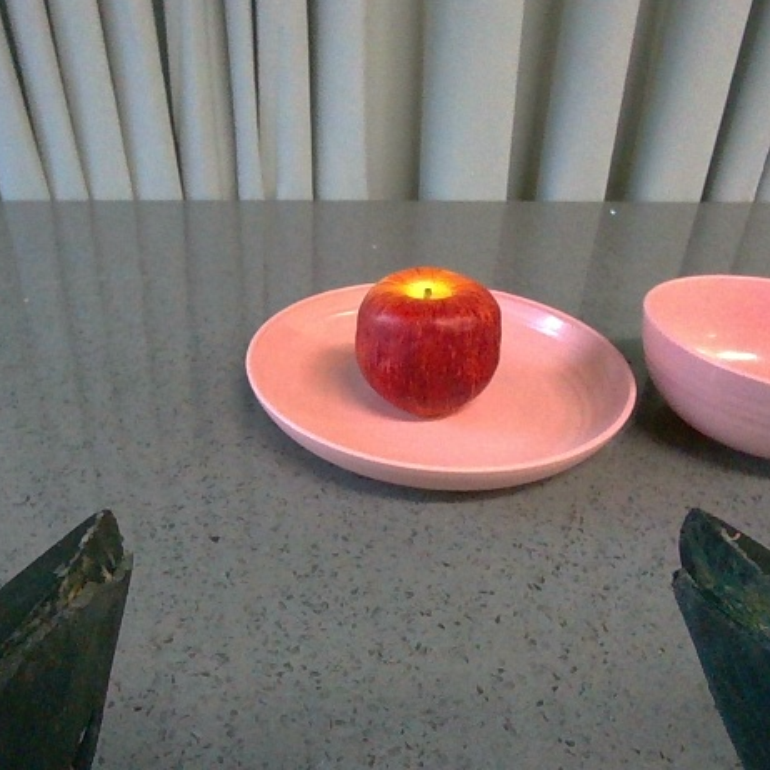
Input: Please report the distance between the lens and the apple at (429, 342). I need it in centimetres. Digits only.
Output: 29.8
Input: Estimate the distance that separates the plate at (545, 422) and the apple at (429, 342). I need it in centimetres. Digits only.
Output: 8.0
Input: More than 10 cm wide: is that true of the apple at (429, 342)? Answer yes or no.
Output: No
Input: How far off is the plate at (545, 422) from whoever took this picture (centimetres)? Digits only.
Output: 33.1
